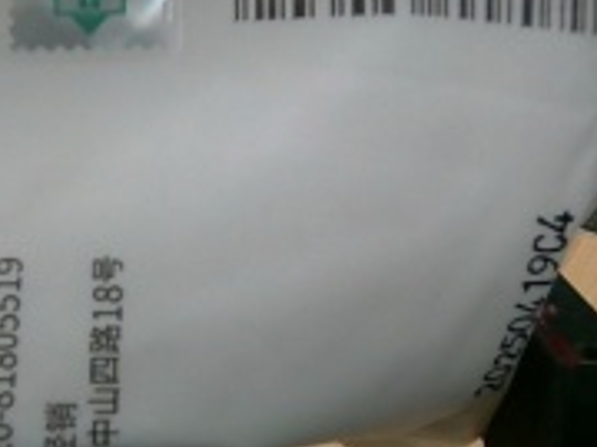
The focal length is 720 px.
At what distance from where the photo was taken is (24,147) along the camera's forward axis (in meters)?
0.061

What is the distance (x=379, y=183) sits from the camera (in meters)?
0.060

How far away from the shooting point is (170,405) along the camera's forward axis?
6.0 cm

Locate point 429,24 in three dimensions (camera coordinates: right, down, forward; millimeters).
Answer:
(11, -17, 61)

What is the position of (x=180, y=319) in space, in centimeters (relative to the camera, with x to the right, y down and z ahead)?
(-1.0, 0.8, 5.9)

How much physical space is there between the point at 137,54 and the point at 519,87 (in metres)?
0.033

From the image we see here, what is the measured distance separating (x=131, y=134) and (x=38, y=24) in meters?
0.013

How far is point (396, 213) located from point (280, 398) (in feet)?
0.062

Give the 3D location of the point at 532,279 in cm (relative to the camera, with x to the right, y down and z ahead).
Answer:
(2.1, 0.5, 6.6)

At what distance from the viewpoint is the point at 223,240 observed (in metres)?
0.059

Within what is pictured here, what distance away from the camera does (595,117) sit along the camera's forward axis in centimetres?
6.4

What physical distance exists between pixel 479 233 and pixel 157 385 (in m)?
0.031

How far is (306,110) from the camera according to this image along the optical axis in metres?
0.060

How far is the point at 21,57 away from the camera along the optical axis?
2.46 inches

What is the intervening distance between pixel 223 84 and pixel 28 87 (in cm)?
1.7

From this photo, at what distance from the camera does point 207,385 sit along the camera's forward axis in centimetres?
6.1

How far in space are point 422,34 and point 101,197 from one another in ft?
0.098

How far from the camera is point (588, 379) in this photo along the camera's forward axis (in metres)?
0.068
